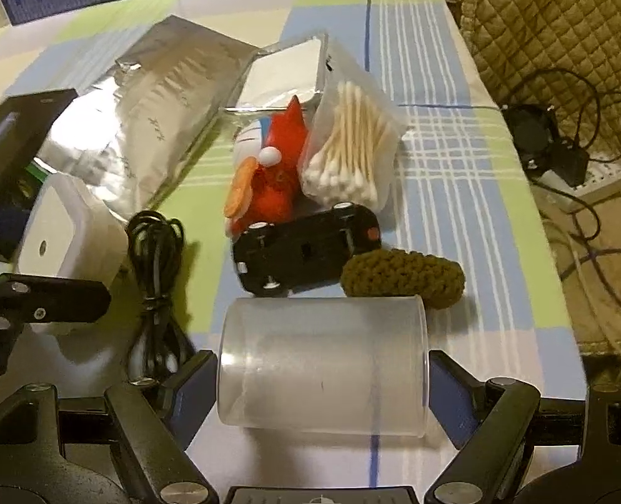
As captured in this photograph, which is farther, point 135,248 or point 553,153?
point 553,153

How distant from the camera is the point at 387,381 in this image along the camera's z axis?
13.2 centimetres

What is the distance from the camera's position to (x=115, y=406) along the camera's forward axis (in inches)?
3.22

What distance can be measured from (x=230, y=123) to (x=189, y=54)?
58 mm

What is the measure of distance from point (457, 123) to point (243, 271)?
0.571 ft

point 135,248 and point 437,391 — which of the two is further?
point 135,248

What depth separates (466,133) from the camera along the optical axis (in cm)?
27.9

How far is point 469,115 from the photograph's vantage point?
0.289 m

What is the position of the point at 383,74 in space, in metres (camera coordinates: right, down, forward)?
(0.053, -0.131, 0.326)

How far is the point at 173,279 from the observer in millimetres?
221

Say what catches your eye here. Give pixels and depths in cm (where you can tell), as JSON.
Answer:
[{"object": "clear plastic cup", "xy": [322, 365]}, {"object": "toy car", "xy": [309, 247], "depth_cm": 20.7}, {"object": "black cable", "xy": [155, 263]}, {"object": "checked tablecloth", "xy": [447, 164], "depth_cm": 26.2}]

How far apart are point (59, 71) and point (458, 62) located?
0.375 meters

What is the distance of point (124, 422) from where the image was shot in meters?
0.076

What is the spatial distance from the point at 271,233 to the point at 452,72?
212 millimetres

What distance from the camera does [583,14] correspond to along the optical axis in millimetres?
553

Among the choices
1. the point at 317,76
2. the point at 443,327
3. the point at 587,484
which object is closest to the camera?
the point at 587,484

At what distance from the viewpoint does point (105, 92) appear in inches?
10.12

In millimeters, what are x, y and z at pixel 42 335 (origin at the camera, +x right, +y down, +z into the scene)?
(-140, 43, 212)
